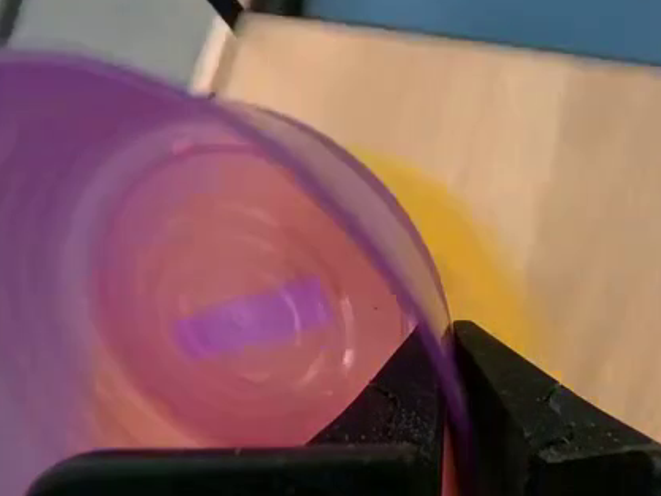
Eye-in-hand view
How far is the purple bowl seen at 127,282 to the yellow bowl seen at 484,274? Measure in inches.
4.2
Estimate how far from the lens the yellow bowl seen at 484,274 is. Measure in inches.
6.5
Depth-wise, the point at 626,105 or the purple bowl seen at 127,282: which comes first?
purple bowl seen at 127,282
